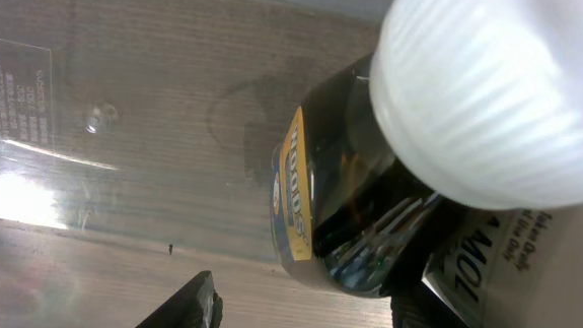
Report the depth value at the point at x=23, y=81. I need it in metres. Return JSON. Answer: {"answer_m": 0.136}
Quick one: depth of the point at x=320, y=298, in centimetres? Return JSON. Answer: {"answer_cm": 16.3}
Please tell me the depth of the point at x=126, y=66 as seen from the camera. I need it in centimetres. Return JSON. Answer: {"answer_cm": 13.3}
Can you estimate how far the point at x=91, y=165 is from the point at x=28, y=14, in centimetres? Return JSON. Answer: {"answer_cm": 6.3}
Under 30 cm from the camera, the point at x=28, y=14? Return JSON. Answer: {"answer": true}
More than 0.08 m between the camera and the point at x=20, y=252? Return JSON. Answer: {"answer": true}
